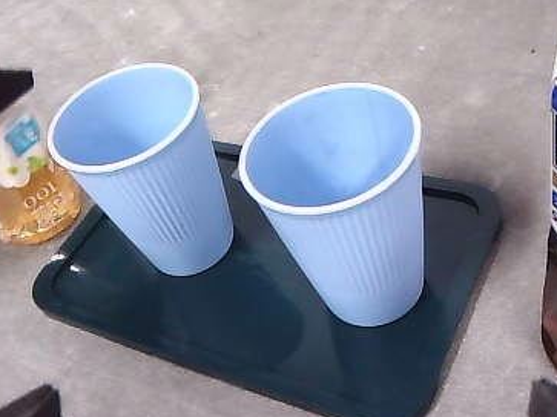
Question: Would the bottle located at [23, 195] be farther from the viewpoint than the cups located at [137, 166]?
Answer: Yes

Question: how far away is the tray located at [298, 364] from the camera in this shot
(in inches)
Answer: 14.0 in

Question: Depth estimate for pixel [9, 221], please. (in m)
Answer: 0.459 m

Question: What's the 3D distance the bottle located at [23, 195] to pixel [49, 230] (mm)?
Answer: 34 mm

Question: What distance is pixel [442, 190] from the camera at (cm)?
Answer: 40.2 cm

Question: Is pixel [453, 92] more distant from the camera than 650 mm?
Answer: No

